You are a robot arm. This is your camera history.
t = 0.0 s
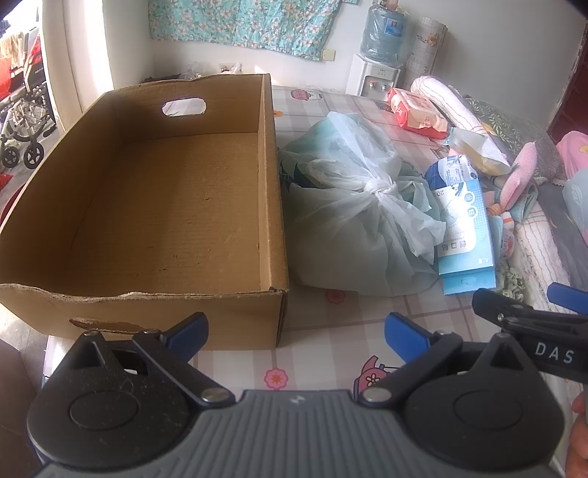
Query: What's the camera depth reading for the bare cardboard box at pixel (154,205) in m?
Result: Around 0.345 m.
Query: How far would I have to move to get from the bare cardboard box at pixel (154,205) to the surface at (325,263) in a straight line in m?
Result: Approximately 0.252 m.
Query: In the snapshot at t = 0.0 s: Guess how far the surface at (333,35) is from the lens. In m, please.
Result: Roughly 1.441 m from the viewpoint.
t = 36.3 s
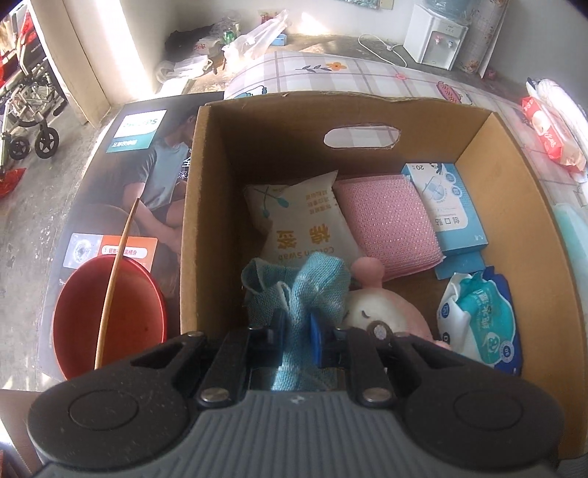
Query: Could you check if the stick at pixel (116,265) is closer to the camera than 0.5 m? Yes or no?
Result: Yes.
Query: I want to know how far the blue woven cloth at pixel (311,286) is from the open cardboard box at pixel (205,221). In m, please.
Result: ~0.078 m
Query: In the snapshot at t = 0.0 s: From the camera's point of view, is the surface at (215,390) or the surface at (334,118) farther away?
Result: The surface at (334,118).
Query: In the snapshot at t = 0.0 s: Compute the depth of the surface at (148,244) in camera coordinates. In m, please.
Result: It's 0.307 m away.
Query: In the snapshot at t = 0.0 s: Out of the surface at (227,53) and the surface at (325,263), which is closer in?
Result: That would be the surface at (325,263).
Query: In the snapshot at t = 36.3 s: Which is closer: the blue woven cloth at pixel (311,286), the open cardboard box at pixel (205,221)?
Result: The closer one is the blue woven cloth.
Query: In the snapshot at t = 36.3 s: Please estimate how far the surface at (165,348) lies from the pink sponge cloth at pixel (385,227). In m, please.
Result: Just about 0.207 m.
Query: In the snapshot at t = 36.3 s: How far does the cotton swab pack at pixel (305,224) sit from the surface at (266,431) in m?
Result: Approximately 0.191 m.
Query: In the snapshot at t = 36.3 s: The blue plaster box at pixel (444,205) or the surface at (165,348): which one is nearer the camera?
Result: That would be the surface at (165,348).
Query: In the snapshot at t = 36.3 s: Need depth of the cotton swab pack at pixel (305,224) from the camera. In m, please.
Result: Its depth is about 0.230 m.
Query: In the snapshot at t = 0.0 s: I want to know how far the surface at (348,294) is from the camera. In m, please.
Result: 0.298 m.
